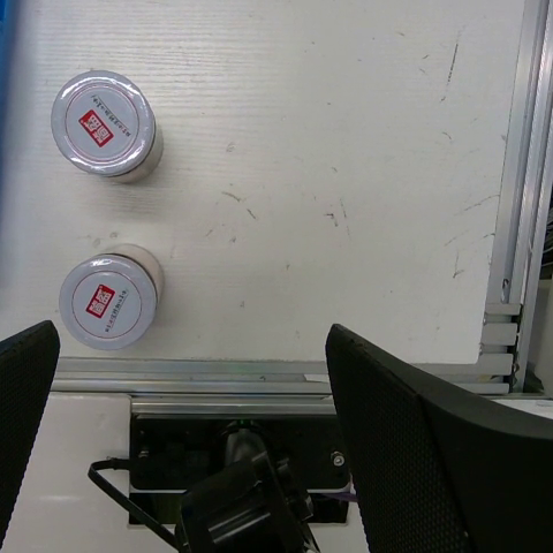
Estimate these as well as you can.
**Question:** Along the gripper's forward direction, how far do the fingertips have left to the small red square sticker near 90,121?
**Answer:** 0.163 m

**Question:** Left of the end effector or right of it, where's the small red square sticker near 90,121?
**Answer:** left

